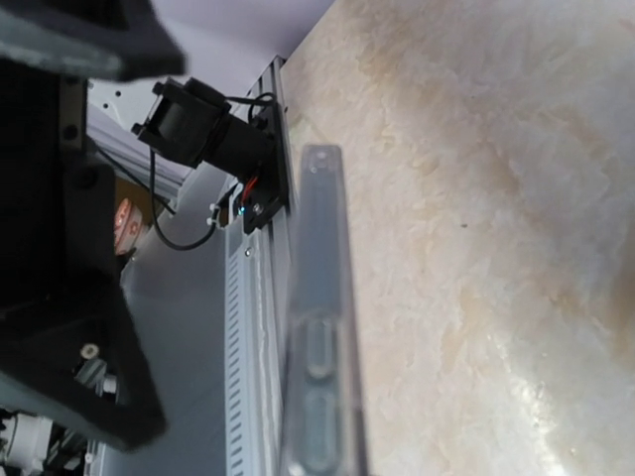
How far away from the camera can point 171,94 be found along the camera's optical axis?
1.572 feet

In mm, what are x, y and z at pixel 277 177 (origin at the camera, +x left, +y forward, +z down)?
(37, 522, -64)

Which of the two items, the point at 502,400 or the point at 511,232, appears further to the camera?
the point at 511,232

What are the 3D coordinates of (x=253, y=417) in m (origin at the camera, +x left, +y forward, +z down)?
(0.048, 0.399, 0.147)

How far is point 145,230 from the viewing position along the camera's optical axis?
0.921 m

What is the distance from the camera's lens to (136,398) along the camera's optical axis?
0.451 feet

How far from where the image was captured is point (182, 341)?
58.6 centimetres

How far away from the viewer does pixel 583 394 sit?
0.661 ft

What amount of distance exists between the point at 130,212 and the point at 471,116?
0.723 meters

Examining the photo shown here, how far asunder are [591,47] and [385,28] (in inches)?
10.06

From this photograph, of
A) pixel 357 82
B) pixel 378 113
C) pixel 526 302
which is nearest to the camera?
pixel 526 302

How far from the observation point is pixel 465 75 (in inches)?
13.89

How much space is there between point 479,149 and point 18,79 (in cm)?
26.4

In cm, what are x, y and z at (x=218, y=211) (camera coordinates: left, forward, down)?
(12.0, 64.2, -3.4)

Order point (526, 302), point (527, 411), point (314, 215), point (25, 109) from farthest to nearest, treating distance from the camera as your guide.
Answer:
point (526, 302) → point (527, 411) → point (25, 109) → point (314, 215)

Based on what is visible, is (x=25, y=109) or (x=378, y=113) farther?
(x=378, y=113)

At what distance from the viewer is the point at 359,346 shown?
0.337 m

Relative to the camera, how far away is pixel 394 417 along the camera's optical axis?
0.286 metres

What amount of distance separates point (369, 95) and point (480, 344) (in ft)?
0.904

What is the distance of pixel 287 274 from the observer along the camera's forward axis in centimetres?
45.1

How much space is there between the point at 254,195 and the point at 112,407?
428 mm

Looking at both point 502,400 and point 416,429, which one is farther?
point 416,429

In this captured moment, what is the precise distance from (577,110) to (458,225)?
0.098m
